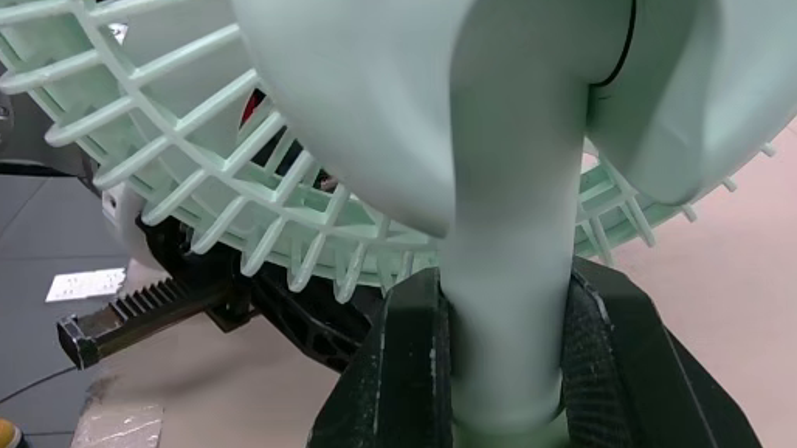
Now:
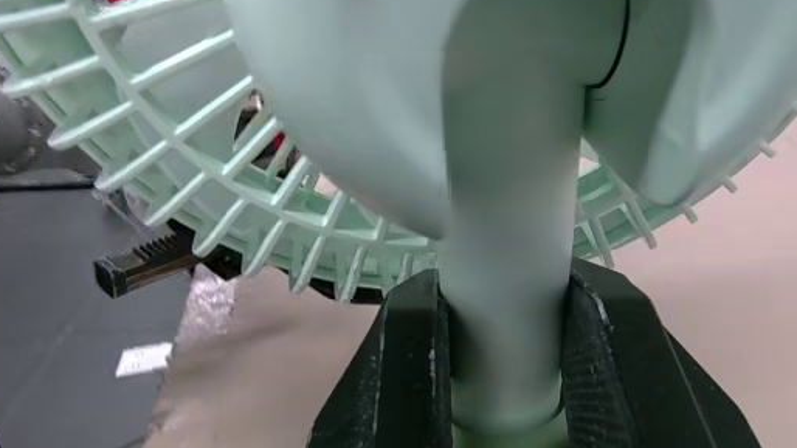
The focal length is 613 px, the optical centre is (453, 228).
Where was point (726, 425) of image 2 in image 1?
on the gripper
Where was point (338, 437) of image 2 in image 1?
on the gripper
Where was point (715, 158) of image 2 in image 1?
on the gripper
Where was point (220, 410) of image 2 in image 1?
[171, 381]
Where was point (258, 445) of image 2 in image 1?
[214, 426]
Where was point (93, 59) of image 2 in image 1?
moved
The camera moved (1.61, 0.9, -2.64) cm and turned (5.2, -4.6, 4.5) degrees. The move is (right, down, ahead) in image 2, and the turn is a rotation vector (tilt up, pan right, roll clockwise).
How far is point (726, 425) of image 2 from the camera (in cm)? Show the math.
Same point in image 1: it moves with the camera, so can't triangulate
Estimated depth ≈ 6.2 cm
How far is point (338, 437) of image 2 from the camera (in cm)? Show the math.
Same point in image 1: it moves with the camera, so can't triangulate
Estimated depth ≈ 6.3 cm
